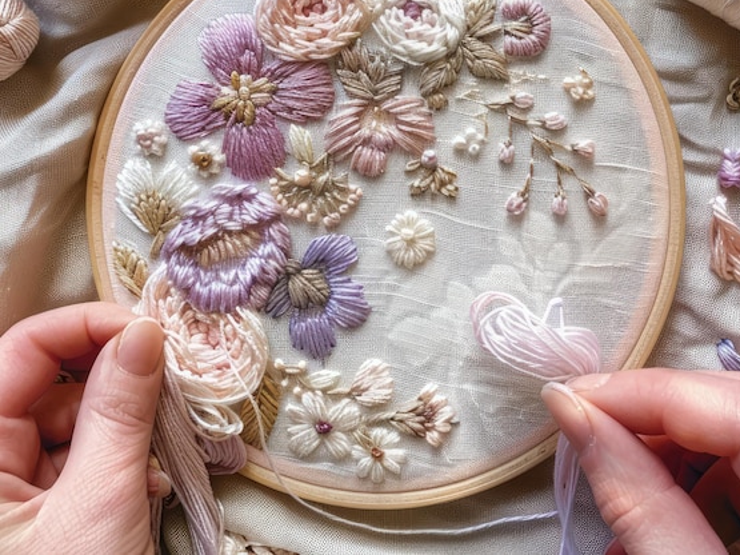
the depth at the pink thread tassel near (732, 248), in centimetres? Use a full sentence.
The depth of the pink thread tassel near (732, 248) is 38.3 centimetres.
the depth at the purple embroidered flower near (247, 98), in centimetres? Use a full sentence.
The depth of the purple embroidered flower near (247, 98) is 38.0 centimetres.
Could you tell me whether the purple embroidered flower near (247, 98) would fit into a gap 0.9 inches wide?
nope
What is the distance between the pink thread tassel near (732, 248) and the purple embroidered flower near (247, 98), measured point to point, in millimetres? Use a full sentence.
In the real scene, the pink thread tassel near (732, 248) and the purple embroidered flower near (247, 98) are separated by 153 millimetres, point to point.
